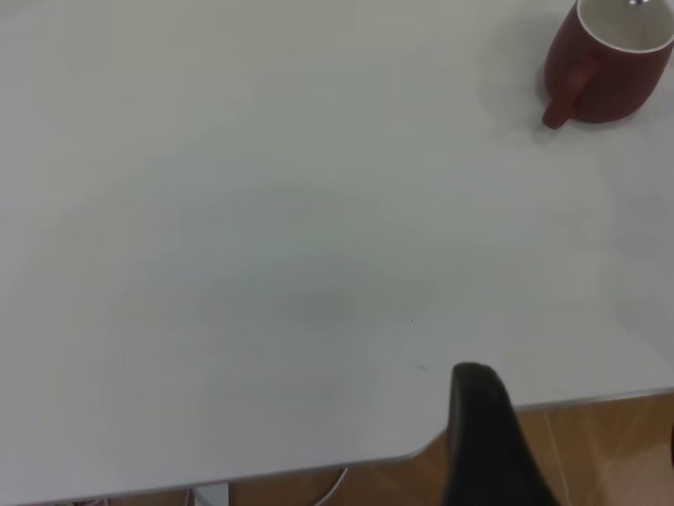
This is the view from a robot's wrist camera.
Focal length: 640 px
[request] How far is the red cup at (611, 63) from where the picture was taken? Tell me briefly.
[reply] Looks like 507 millimeters.
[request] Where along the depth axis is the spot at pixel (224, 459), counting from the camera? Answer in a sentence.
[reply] That's 455 millimeters.
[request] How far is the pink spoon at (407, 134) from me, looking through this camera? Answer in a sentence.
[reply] I can't find the pink spoon in this picture.
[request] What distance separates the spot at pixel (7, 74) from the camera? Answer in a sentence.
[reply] I'd estimate 603 millimeters.
